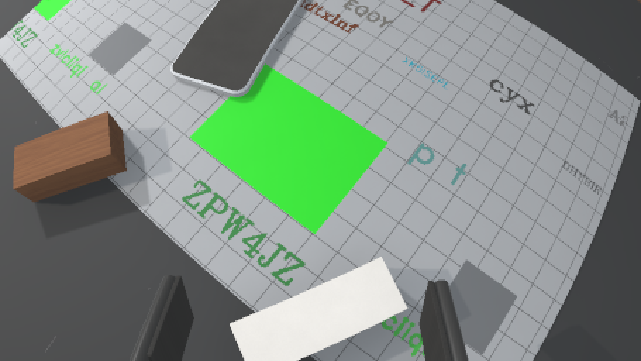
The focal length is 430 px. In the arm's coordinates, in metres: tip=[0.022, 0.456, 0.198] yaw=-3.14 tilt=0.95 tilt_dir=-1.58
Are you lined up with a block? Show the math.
Block: pixel (317, 317)
Where the gripper would land if lowered vertically: (311, 322)
Offset right in the image ≈ 0.004 m
Offset up in the image ≈ 0.003 m
Image right, in the arm's axes = (cos(yaw), sin(yaw)) = (cos(-3.14), sin(-3.14)) = (-1.000, -0.002)
Image up, in the arm's axes = (-sin(yaw), cos(yaw)) = (0.002, -1.000)
Move = offset right × image right + offset up × image up = 0.004 × (-1.000, -0.002) + 0.003 × (0.002, -1.000) = (-0.004, -0.003) m
New position = tip + move = (0.022, 0.456) + (-0.004, -0.003) = (0.018, 0.453) m
Length of the move = √((-0.004)² + (-0.003)²) = 0.005 m
Lined up (within 0.02 m)? 0.005 < 0.02, so yes
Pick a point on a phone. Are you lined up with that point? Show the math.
Phone: pixel (243, 30)
Where the gripper would land if lowered vertically: (311, 322)
Offset right in the image ≈ -0.072 m
Offset up in the image ≈ 0.249 m
Image right, in the arm's axes = (cos(yaw), sin(yaw)) = (cos(-3.14), sin(-3.14)) = (-1.000, -0.002)
Image up, in the arm's axes = (-sin(yaw), cos(yaw)) = (0.002, -1.000)
Move = offset right × image right + offset up × image up = -0.072 × (-1.000, -0.002) + 0.249 × (0.002, -1.000) = (0.072, -0.249) m
New position = tip + move = (0.022, 0.456) + (0.072, -0.249) = (0.094, 0.207) m
Length of the move = √(0.072² + (-0.249)²) = 0.259 m
Lined up (within 0.02 m)? 0.259 ≥ 0.02, so no
